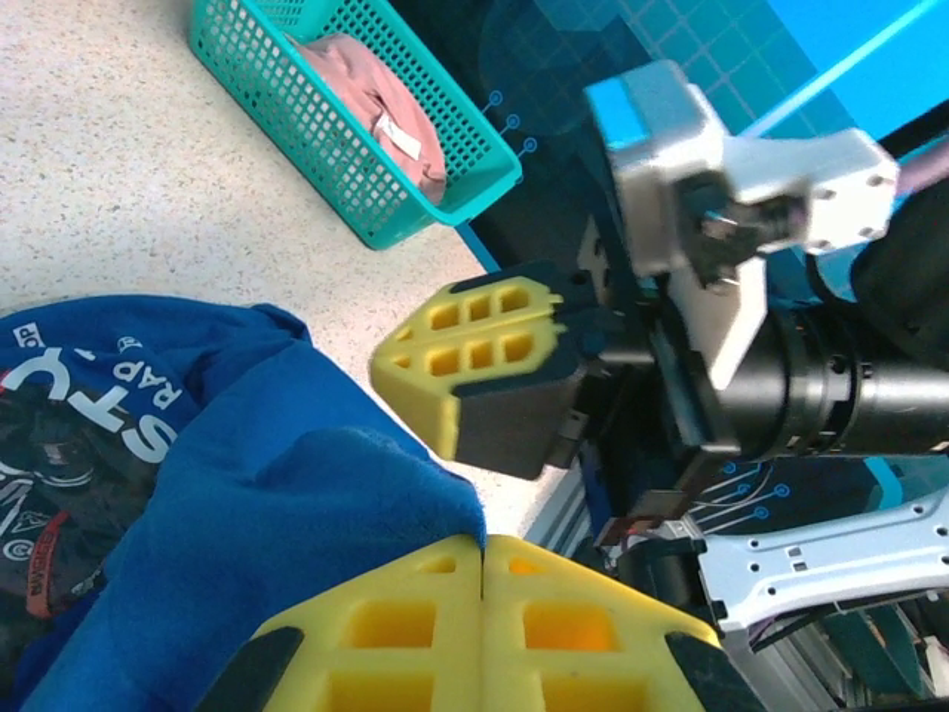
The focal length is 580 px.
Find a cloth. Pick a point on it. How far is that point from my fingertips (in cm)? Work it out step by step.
Where the fingertips would meet: at (482, 567), depth ≈ 9.3 cm
Cloth: at (371, 89), depth ≈ 63.2 cm
Forward = object depth - fingertip depth = 63.2 - 9.3 = 53.9 cm
Right of the fingertips ≈ -11.5 cm
Down from the fingertips ≈ -32.6 cm
Distance = √(forward² + right² + down²) = √(53.9² + (-11.5)² + (-32.6)²) = 64.0 cm
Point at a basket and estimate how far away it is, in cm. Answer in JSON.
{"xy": [239, 36], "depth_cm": 52.6}
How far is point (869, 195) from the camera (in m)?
0.12
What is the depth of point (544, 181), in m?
0.73
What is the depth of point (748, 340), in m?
0.16
